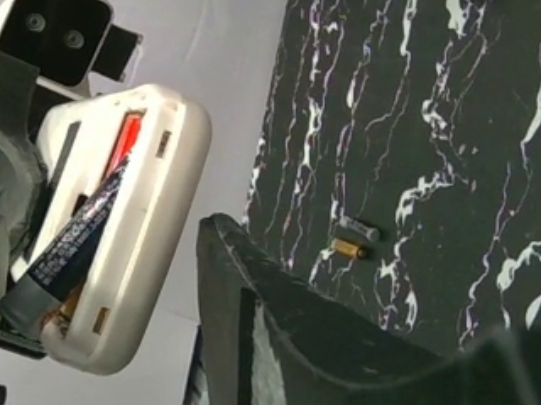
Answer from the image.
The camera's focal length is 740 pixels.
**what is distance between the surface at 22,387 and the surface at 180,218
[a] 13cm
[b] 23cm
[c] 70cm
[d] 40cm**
c

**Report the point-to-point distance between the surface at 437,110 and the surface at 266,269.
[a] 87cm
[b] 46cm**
b

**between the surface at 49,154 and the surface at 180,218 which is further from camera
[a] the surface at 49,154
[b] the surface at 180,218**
a

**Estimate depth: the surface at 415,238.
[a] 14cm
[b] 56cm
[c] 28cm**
b

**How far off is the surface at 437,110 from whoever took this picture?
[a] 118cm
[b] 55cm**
b

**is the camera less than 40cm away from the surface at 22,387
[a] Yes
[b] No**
b

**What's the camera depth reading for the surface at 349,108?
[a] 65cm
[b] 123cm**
a

